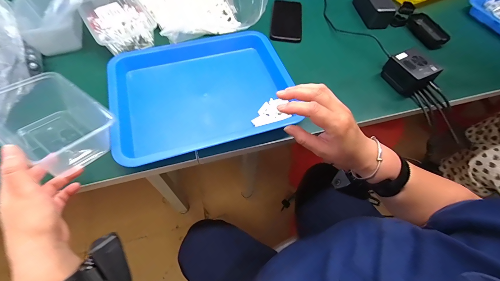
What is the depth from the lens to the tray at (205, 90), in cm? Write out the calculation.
Edge pixels: (111, 129), (293, 80)
True span across the view ≈ 37.5 cm
Span in the image = √((293 - 111)² + (129 - 80)²) = 188 px
Focal length ≈ 230 px
Depth = focal length · true span / span in the image = 230 · 37.5 / 188 = 45.9 cm
